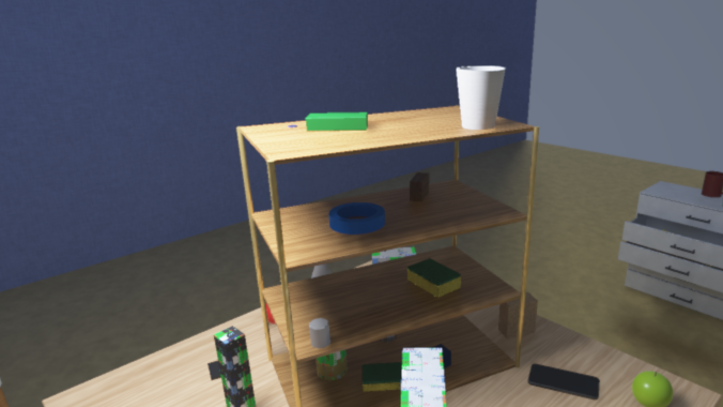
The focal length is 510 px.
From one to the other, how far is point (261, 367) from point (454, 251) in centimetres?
52.3

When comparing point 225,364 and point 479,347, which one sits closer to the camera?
point 225,364

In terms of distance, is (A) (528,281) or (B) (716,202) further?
(A) (528,281)

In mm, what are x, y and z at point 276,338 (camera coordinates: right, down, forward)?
(-205, 329, 1243)

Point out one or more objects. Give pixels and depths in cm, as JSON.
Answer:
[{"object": "box", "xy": [511, 317], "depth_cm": 116.1}, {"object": "sponge", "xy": [382, 376], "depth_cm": 103.6}, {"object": "block", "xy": [419, 186], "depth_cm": 105.8}]

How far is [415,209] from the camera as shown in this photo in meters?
1.027

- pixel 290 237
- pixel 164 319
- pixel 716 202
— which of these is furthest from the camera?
pixel 164 319

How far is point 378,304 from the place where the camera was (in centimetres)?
101.9

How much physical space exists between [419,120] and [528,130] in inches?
8.42

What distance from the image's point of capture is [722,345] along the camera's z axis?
6.854ft

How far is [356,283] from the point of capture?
110.8 centimetres

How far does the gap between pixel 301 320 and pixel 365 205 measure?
254mm

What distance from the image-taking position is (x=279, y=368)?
1.122 m

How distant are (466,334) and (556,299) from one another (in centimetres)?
154.3

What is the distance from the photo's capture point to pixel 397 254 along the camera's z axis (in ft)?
4.869

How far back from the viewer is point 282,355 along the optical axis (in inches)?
46.02

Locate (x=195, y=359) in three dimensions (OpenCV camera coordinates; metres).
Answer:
(-0.379, 0.357, 1.187)

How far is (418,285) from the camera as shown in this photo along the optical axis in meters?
1.075
